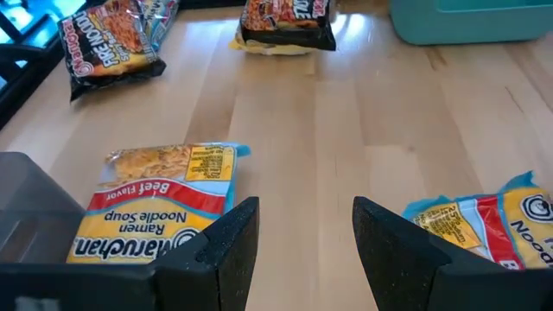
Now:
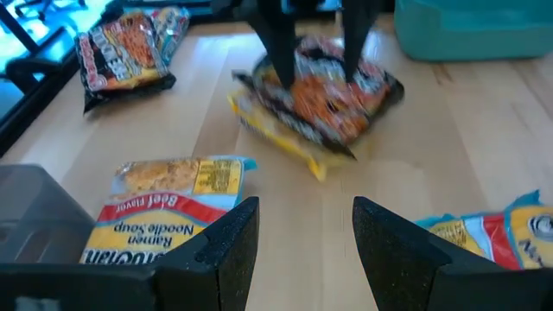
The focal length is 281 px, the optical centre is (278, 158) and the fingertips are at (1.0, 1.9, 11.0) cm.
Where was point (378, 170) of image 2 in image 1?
[372, 154]
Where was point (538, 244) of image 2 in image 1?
[530, 224]
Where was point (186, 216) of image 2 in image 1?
[178, 203]
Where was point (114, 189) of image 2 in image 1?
[104, 177]
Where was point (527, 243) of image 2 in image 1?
[519, 224]
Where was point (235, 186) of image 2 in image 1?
[228, 172]
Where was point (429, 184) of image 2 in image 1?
[424, 167]
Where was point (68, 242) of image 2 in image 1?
[57, 231]
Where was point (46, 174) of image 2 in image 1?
[32, 163]
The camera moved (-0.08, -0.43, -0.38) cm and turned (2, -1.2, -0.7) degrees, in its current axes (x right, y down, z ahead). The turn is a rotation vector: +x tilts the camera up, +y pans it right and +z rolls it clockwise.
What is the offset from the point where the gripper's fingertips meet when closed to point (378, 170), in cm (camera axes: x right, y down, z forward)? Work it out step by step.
In image 1: (372, 154)
Lens distortion: small
Corrected for the turn = (372, 154) rotated by (-2, 1.2, 0.7) degrees = (379, 165)
Disparity in y = 165 - 170 = -5 px, too small to triangulate
Estimated depth: about 27.2 cm
Right of the camera = (x - centre x) * depth / focal length = (378 - 278) * 27.2 / 281 = 9.7 cm
Down from the camera = (y - centre y) * depth / focal length = (170 - 158) * 27.2 / 281 = 1.2 cm
From the fingertips = (right, down, depth) - fingertips = (9.7, 1.2, 27.2) - (1.0, 1.9, 11.0) = (8.7, -0.7, 16.2) cm
Between the fingers? no
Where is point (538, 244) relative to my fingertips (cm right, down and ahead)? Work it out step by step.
In image 1: (530, 224)
Lens distortion: small
Corrected for the turn = (530, 224) rotated by (-2, 1.2, 0.7) degrees = (542, 239)
Disparity in y = 239 - 244 = -5 px, too small to triangulate
Estimated depth: about 18.9 cm
Right of the camera: about 17.7 cm
Down from the camera: about 5.9 cm
From the fingertips = (right, down, depth) - fingertips = (17.7, 5.9, 18.9) - (1.0, 1.9, 11.0) = (16.7, 4.0, 7.9) cm
Between the fingers? no
